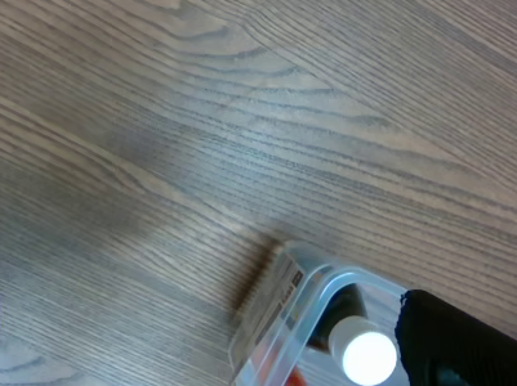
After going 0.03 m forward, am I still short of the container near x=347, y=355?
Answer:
yes
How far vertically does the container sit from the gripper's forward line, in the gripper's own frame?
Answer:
0.116 m down
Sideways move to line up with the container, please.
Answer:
0.079 m to the right
